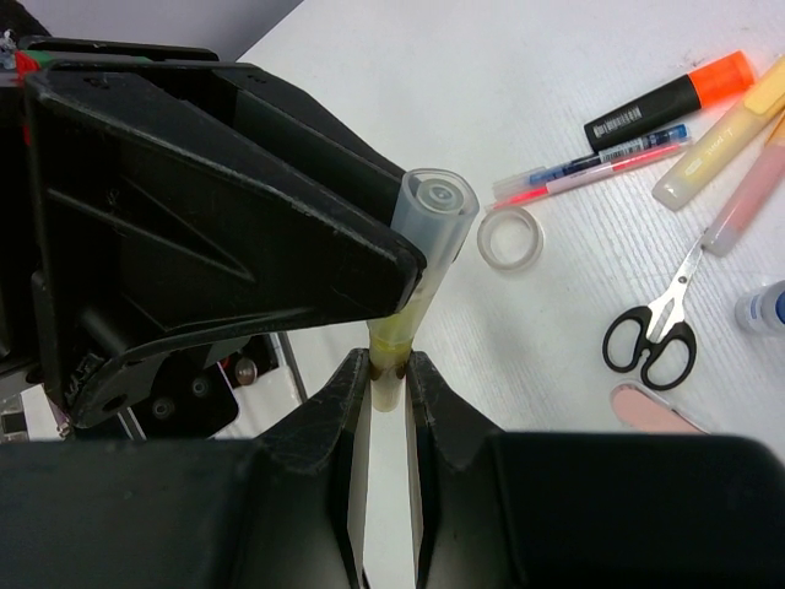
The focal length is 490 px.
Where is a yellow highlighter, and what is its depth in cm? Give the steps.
Location: (762, 103)
Edges: (716, 124), (741, 149)
Size in pixels = √((741 − 716)² + (149 − 124)²) = 35 px
Real size ≈ 2.3 cm
Depth = focal length × real size / size in pixels = 490 × 2.3 / 35 = 32.2 cm
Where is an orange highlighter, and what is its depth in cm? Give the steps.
Location: (764, 177)
Edges: (743, 180), (768, 197)
Size in pixels = √((768 − 743)² + (197 − 180)²) = 30 px
Real size ≈ 1.9 cm
Depth = focal length × real size / size in pixels = 490 × 1.9 / 30 = 31.0 cm
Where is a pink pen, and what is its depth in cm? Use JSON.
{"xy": [658, 152], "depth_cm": 34.2}
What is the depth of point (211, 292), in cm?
10.4
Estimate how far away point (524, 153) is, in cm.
39.4
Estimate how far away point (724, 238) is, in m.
0.314
